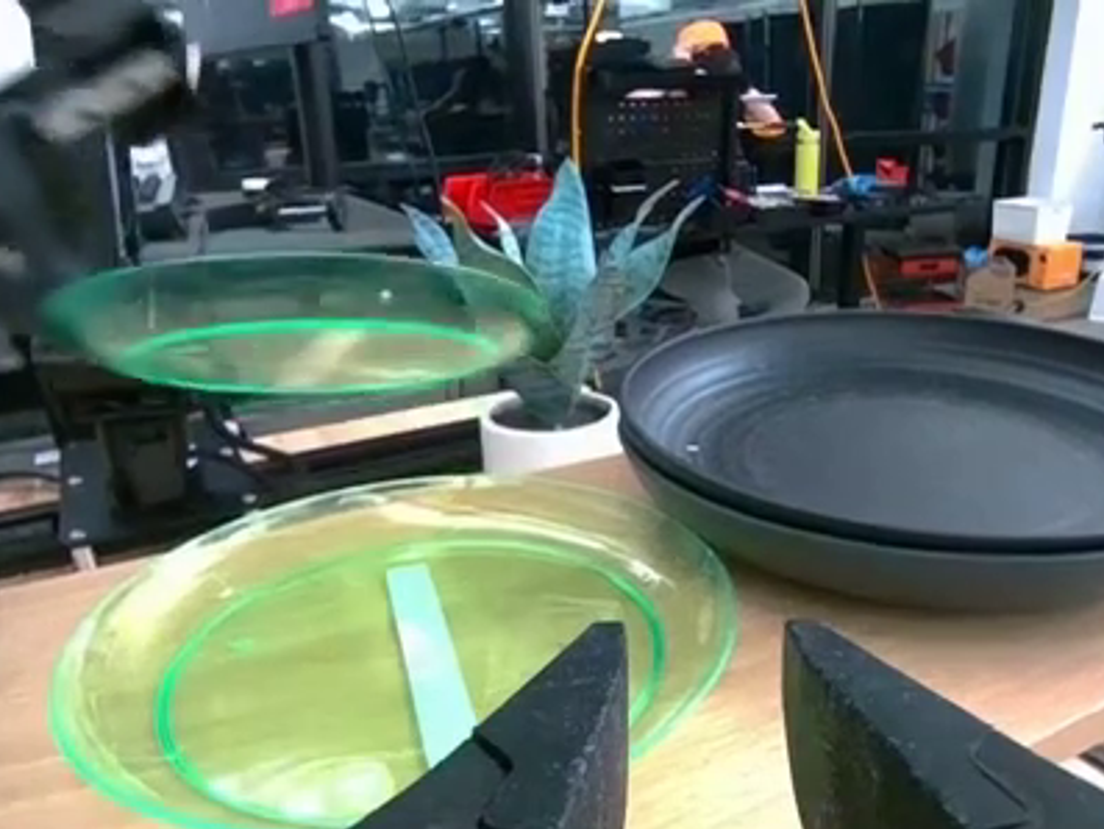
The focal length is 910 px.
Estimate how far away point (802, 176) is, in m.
2.950
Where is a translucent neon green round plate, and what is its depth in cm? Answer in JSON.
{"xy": [248, 719], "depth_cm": 20.9}
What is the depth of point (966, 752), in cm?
7.2
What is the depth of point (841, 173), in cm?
317.7
